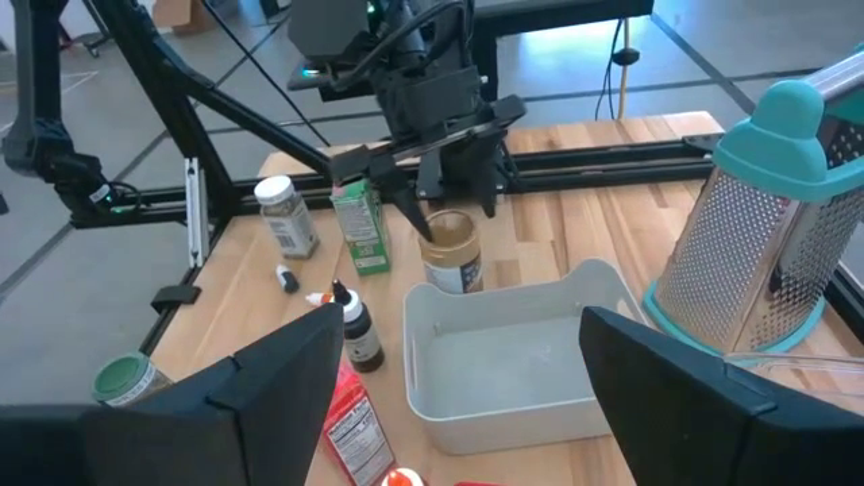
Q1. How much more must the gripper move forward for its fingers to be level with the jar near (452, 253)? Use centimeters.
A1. 28.2 cm.

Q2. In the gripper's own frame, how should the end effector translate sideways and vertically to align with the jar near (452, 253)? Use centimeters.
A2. 1.1 cm right / 9.4 cm down.

